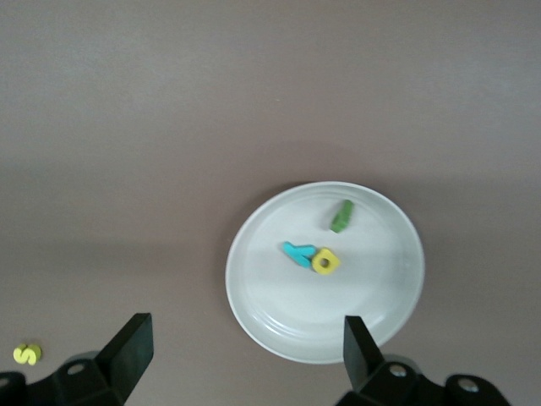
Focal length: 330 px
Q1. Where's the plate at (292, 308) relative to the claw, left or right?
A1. right

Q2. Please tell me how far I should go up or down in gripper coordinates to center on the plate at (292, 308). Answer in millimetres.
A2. down by 75 millimetres

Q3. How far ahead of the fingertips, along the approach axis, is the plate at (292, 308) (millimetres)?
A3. 184 millimetres

